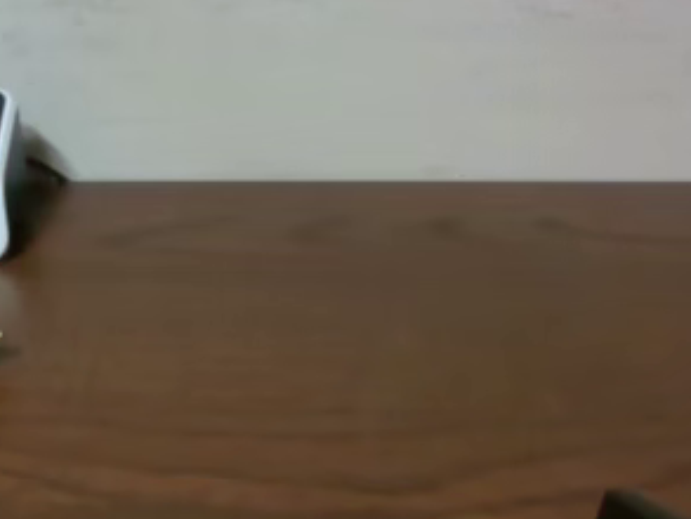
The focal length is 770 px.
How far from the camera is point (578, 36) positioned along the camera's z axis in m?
0.582

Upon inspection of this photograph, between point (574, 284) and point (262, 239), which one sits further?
point (262, 239)

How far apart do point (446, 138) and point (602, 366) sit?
0.811 feet

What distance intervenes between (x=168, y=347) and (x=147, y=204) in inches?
7.58

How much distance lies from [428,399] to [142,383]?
142 mm

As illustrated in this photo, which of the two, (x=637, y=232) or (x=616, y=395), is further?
(x=637, y=232)

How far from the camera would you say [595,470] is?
0.349 metres

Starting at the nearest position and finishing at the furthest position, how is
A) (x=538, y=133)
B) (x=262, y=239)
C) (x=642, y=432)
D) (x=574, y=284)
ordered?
1. (x=642, y=432)
2. (x=574, y=284)
3. (x=262, y=239)
4. (x=538, y=133)

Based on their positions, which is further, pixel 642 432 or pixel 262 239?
pixel 262 239

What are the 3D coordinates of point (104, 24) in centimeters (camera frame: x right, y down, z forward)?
(-17.6, -17.4, 54.8)

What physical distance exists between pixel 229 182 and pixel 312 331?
21.8cm

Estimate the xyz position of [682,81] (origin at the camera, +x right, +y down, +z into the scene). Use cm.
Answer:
(23.1, -12.4, 60.4)

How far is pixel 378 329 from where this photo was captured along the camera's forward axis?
43.8 centimetres

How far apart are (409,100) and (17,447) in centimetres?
38.6

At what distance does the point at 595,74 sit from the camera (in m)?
0.596

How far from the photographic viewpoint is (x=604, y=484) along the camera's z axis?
34.3 cm

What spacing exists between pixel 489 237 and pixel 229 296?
0.606ft

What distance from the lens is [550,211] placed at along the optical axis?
1.910 ft

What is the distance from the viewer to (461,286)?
1.582 ft

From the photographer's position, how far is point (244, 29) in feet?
1.833

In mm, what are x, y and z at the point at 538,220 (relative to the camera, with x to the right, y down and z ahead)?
(128, -26, 566)

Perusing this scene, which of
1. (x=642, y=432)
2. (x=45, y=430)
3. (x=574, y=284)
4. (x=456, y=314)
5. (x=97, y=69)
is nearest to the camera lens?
(x=45, y=430)

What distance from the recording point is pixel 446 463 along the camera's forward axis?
34.6 centimetres
